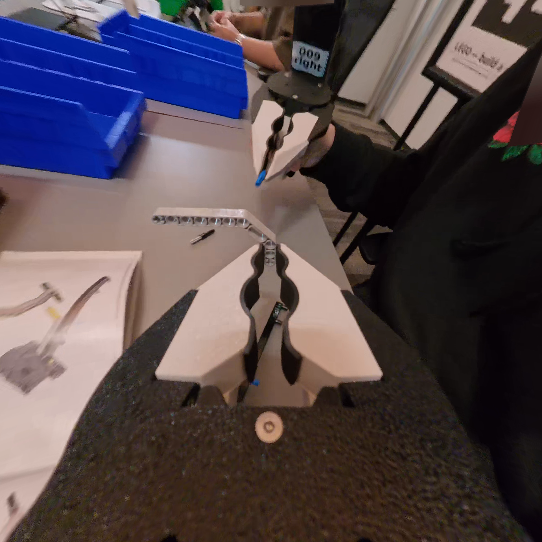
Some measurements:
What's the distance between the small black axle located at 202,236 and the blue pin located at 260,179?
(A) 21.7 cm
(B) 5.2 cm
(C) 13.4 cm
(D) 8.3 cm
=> C
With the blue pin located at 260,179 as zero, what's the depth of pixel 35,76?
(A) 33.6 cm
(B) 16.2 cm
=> B
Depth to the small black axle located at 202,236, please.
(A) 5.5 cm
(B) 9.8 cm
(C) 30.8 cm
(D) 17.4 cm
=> C
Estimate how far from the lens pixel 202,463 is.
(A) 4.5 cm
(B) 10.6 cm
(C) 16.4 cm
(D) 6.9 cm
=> A
